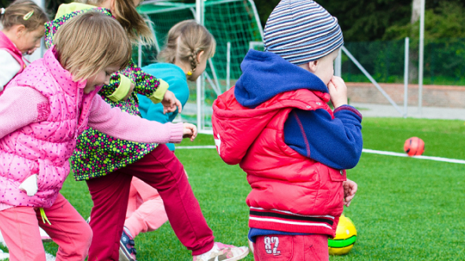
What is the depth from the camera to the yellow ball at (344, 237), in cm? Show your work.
Edge pixels: (349, 218), (330, 254)
Physical span parallel to the image plane ≈ 30.4 cm
Apparent span = √((349 - 330)² + (254 - 218)²) = 41 px
Focal length ≈ 540 px
Depth = focal length × physical span / apparent span = 540 × 30.4 / 41 = 400.4 cm
